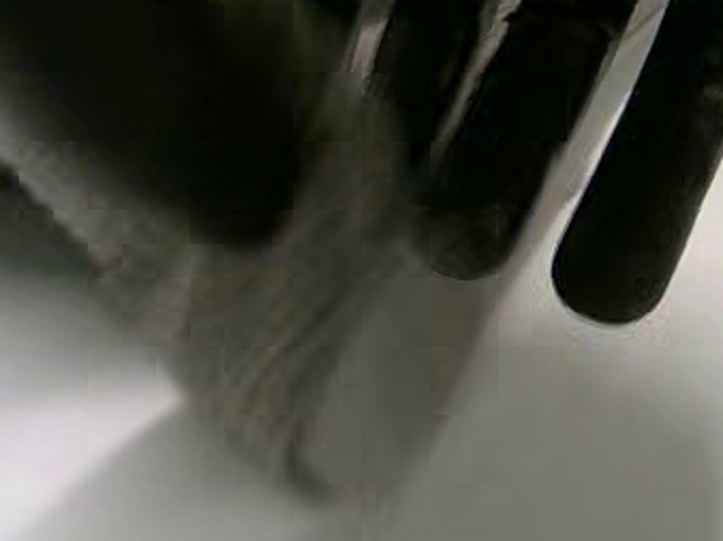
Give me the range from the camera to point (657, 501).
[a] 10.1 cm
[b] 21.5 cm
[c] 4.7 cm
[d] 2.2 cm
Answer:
b
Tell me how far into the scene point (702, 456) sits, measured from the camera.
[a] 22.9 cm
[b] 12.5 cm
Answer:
a
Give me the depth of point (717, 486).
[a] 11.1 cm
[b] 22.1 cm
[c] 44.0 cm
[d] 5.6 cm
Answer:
b
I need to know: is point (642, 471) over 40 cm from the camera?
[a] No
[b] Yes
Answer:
a
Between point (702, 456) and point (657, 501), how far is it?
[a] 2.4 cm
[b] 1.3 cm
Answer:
a
